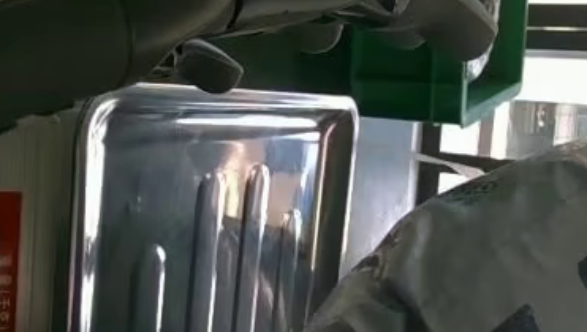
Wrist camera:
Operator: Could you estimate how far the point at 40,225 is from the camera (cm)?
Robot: 20.7 centimeters
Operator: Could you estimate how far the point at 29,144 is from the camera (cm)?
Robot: 20.3 centimeters
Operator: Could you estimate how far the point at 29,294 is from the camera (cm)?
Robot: 20.9 centimeters
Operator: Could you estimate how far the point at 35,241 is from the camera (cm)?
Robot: 20.8 centimeters
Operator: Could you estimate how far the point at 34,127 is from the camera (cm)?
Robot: 20.3 centimeters
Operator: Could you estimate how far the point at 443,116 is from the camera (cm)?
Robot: 50.0 centimeters
